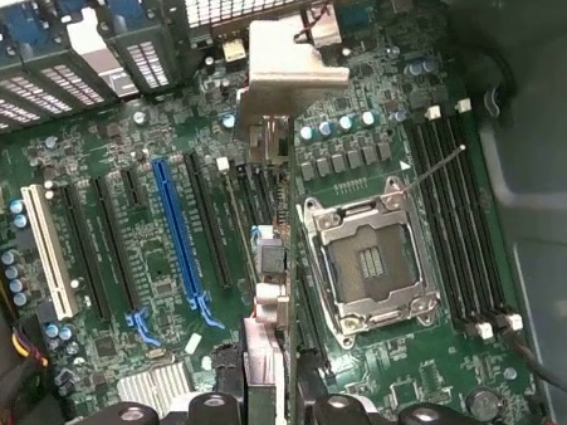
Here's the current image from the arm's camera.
Query: Of the two, the motherboard at column 151, row 278 and the graphics card at column 264, row 321, which is closest to the camera? Reply in plain English.
Result: Of the motherboard at column 151, row 278 and the graphics card at column 264, row 321, nearest the camera position is the graphics card.
Query: camera to the empty CPU socket at column 371, row 259 longer than camera to pixel column 563, row 180? Reply YES or NO.
Result: YES.
Query: Between the motherboard at column 151, row 278 and pixel column 439, row 211, how far is it in m? Roughly is fine. Reply in plain English.
Result: The motherboard at column 151, row 278 lies at a distance from pixel column 439, row 211 of about 0.19 meters.
Query: Find the distance between pixel column 45, row 86 and the camera. Give it in m. Roughly is fine. Reply in plain English.
Result: The scene depth at pixel column 45, row 86 is 0.24 meters.
Query: Depth of pixel column 363, row 189 from the viewer in m? Roughly is fine. Reply in plain English.
Result: The camera sees pixel column 363, row 189 at a depth of 0.33 meters.
Query: How far is pixel column 439, row 211 from where the picture was taken in m? Roughly is fine. Reply in plain English.
Result: The distance between the lens and pixel column 439, row 211 is 0.34 meters.
Query: Estimate the true distance between the empty CPU socket at column 371, row 259 and pixel column 479, row 230. Give it in m. Roughly is fine. Reply in plain English.
Result: The distance of the empty CPU socket at column 371, row 259 from pixel column 479, row 230 is about 0.07 meters.
